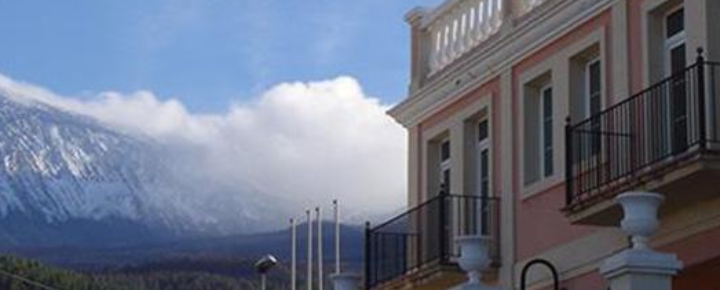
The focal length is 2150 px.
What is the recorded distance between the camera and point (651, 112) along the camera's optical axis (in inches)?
780

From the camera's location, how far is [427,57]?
26.7 m

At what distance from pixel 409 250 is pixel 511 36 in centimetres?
337

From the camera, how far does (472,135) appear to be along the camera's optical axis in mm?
25290

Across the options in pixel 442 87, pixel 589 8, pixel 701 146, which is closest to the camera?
pixel 701 146

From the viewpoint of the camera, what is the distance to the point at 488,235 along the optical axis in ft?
79.1

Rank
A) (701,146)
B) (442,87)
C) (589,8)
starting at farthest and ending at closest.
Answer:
(442,87), (589,8), (701,146)

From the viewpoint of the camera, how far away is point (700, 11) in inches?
773

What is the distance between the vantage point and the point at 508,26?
23788mm

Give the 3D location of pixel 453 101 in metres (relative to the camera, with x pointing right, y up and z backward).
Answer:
(1.11, 0.52, -25.57)

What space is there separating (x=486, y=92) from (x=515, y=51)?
3.73 feet

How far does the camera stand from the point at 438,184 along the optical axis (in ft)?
86.8

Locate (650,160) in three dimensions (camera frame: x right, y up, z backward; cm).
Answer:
(263, -14, -1954)

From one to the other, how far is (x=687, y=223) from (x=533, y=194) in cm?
347

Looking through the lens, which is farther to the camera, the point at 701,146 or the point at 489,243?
the point at 489,243

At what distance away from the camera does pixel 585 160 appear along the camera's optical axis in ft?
68.4

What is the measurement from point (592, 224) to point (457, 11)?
5.89m

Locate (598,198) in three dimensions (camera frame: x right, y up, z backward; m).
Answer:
(2.19, -0.49, -19.85)

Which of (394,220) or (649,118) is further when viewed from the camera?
(394,220)

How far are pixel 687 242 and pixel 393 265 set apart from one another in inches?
259

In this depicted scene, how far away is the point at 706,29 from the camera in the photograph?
64.2 ft

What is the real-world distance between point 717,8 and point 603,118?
183 cm

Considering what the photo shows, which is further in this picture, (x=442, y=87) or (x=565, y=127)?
(x=442, y=87)
